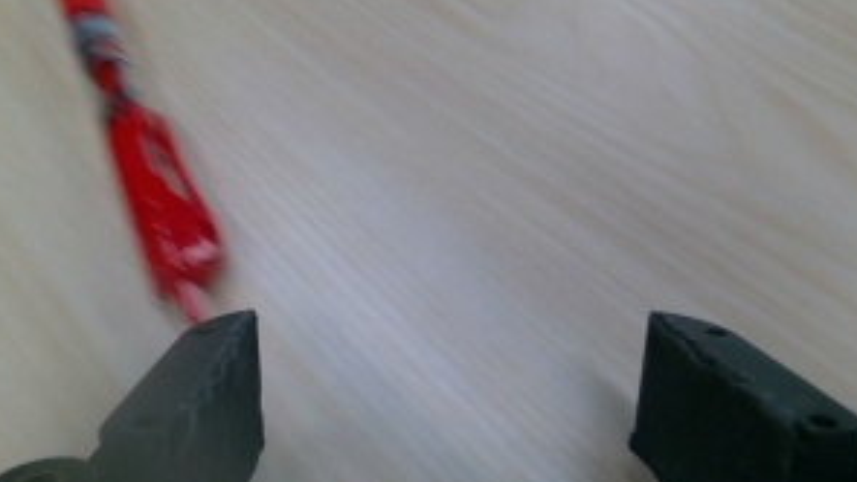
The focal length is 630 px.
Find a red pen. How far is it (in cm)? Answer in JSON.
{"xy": [175, 225], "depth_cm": 12.7}
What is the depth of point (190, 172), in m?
0.144
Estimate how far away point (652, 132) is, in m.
0.144
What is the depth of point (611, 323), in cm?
12.2
